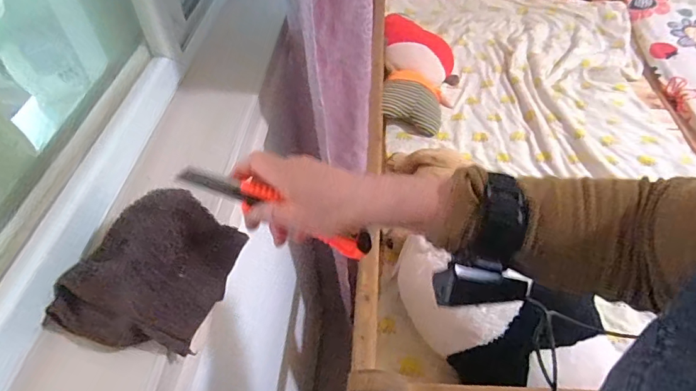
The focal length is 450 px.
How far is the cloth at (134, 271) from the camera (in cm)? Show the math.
Edge pixels: (189, 190), (102, 345)
Actual size ≈ 15.7 cm
Size in the image = √((189 - 102)² + (345 - 190)²) = 178 px
Distance = focal length × actual size / size in the image = 450 × 15.7 / 178 = 39.7 cm
